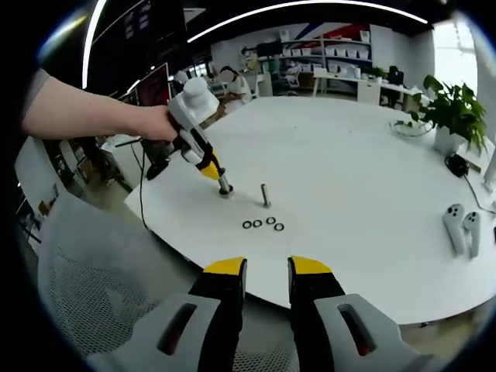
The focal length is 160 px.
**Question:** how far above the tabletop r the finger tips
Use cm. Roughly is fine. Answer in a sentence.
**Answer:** The drop is 14 centimeters.

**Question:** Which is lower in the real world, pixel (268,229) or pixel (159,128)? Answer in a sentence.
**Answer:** Pixel (268,229) is lower.

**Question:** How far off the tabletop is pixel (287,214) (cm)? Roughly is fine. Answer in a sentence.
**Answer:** Its height is 0 centimeters.

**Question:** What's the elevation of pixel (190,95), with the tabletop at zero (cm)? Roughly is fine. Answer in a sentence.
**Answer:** Its height is 25 centimeters.

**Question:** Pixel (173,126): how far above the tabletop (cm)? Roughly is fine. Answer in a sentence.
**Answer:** It's 21 centimeters up.

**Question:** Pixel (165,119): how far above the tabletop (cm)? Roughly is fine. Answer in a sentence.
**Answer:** It's 23 centimeters up.

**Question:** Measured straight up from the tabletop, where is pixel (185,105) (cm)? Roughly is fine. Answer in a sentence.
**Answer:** Its height is 24 centimeters.

